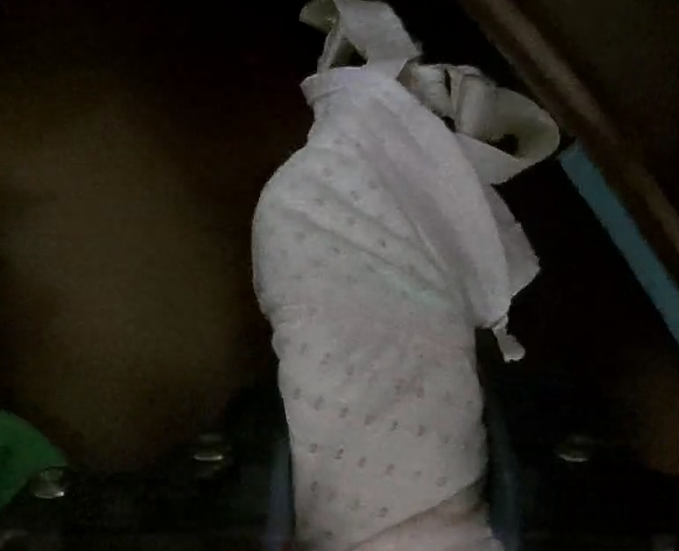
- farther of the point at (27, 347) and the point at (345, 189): the point at (27, 347)
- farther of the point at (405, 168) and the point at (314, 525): the point at (405, 168)
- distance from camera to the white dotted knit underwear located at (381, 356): 0.09 m
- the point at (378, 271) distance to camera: 0.10 m
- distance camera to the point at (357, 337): 0.10 m
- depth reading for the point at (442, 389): 0.09 m
